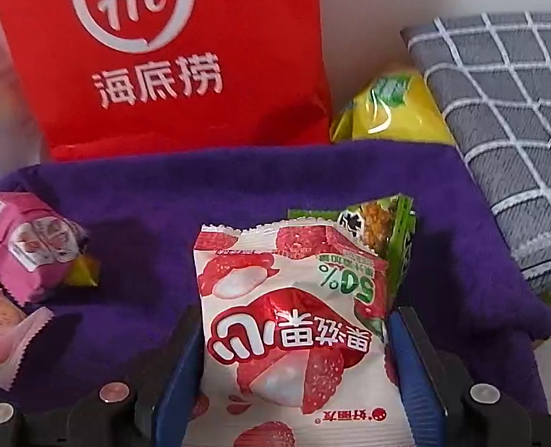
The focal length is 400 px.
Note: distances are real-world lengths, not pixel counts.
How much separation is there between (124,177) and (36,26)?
13.1 centimetres

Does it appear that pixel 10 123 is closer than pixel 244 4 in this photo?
No

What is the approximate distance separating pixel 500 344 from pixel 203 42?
0.741ft

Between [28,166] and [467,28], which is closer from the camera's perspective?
[467,28]

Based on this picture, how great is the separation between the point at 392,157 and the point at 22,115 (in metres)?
0.301

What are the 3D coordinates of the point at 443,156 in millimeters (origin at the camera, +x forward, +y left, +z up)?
(235, -104, 41)

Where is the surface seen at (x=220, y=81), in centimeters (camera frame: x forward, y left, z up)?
(24.2, 3.5, 8.9)

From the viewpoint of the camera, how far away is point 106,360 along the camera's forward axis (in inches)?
7.57

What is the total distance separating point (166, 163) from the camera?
10.88 inches

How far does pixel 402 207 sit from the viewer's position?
0.156 meters

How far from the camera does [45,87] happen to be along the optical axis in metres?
0.252

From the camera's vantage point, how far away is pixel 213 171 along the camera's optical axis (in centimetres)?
27.2

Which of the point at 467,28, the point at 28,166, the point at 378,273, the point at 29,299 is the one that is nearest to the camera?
the point at 378,273

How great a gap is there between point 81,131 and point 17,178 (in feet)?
0.232

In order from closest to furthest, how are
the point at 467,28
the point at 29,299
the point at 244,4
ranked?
1. the point at 29,299
2. the point at 244,4
3. the point at 467,28

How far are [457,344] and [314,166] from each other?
0.143m

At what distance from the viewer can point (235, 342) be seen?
10.1 cm

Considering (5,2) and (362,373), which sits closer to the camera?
(362,373)

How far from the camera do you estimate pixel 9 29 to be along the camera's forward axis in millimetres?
218

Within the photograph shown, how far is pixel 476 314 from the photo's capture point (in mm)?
161

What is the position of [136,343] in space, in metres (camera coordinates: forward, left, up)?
(0.199, 0.074, -0.063)

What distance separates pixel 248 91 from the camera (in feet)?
0.810

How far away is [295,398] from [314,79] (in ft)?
0.661
